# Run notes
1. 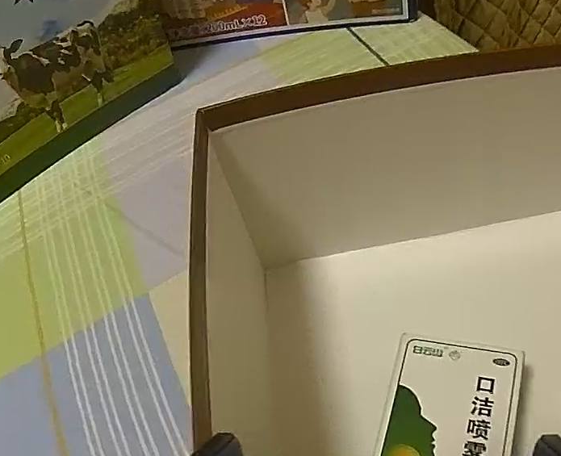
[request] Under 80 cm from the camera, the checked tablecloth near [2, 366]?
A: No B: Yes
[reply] B
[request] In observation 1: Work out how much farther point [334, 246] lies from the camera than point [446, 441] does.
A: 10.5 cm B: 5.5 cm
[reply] A
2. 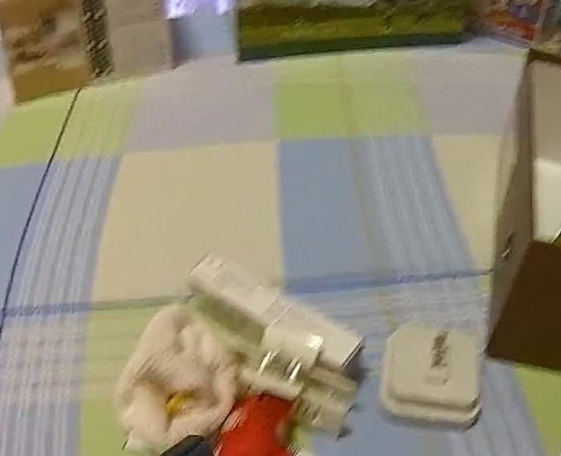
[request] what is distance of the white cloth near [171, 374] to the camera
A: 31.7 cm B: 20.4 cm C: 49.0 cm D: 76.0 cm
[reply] A
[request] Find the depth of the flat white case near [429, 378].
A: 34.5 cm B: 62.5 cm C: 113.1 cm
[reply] A
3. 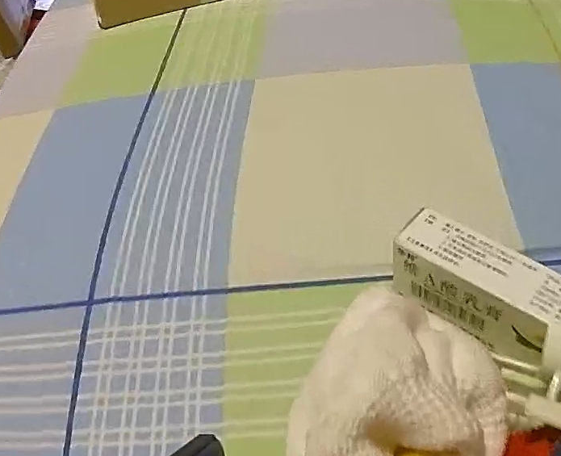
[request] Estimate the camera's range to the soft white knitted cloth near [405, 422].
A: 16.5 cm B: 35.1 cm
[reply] A
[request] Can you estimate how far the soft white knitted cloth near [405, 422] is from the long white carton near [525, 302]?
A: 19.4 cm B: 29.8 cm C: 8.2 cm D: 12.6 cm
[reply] C
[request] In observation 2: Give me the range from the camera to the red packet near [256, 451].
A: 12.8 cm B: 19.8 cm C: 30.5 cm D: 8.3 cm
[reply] C
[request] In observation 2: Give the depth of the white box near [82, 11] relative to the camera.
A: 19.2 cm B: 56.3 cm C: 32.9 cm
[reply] B
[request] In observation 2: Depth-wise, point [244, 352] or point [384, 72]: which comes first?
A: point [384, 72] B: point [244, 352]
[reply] B
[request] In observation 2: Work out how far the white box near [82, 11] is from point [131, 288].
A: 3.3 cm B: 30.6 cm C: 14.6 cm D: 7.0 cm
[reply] B
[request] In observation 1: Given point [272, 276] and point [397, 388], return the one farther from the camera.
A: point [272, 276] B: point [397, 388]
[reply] A
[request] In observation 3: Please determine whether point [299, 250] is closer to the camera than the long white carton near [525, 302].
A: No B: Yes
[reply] A
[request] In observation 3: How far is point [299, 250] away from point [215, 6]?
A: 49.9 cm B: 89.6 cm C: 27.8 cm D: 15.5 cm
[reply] C
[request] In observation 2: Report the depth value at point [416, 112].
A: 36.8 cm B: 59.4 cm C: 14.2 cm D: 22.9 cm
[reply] B
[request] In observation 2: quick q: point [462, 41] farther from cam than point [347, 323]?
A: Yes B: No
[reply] A
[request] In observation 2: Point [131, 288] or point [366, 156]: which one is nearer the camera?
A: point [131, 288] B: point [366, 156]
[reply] A
